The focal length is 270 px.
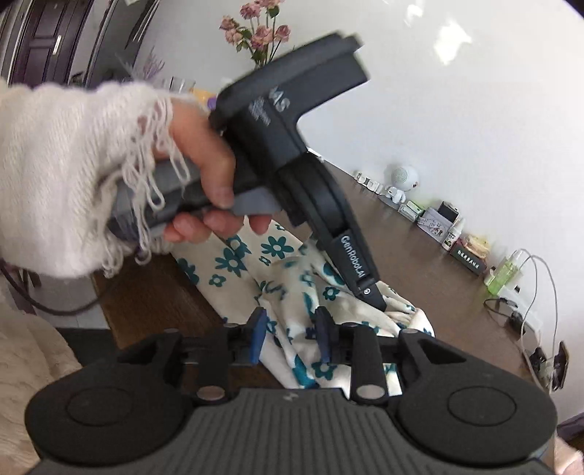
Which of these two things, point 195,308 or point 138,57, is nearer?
point 195,308

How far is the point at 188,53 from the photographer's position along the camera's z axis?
4.695ft

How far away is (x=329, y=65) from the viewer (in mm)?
120

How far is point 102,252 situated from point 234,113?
0.12 m

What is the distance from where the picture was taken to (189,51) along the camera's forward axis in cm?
141.8

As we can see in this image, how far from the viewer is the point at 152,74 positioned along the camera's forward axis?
178.6 cm

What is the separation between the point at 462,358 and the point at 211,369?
0.233 feet

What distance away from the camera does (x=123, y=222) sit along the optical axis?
15.6cm

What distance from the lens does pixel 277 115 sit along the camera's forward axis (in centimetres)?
12.6

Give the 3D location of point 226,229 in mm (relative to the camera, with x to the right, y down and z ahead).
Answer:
(-46, -14, 184)

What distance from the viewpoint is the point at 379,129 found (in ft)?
2.60

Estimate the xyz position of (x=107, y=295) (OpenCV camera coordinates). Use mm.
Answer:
(-135, 33, 165)

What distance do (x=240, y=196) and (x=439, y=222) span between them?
25.75 inches

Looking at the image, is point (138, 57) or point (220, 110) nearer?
point (220, 110)

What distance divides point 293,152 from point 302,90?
0.112ft

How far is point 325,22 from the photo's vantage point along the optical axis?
31.44 inches

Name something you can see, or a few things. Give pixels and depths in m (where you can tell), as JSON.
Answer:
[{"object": "counter", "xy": [420, 256], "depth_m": 0.502}, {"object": "fuzzy cream knitted sleeve", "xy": [66, 175]}]

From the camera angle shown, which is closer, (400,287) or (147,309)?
(147,309)
